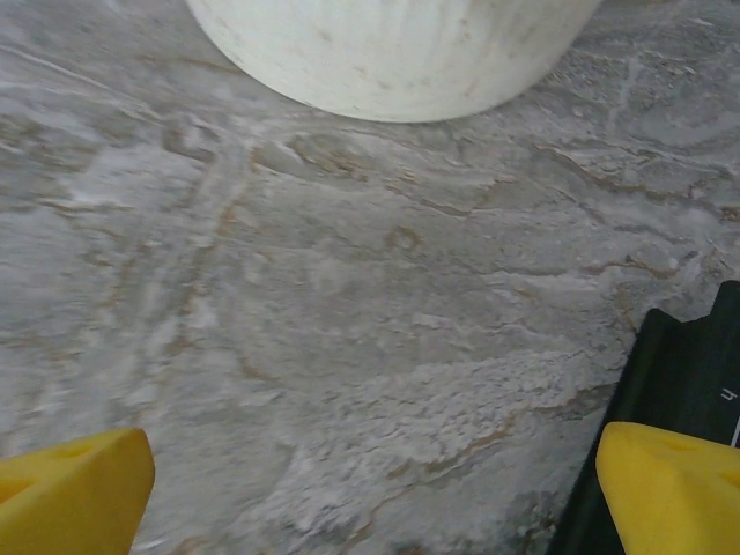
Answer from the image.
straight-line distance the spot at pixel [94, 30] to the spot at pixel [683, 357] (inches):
11.4
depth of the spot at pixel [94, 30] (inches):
8.4
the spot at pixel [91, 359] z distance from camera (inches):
6.6
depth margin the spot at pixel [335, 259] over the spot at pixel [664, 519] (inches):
4.5
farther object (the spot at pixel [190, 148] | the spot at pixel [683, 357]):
spot at pixel [190, 148]
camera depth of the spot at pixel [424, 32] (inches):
6.3
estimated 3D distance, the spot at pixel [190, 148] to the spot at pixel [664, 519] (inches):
8.0
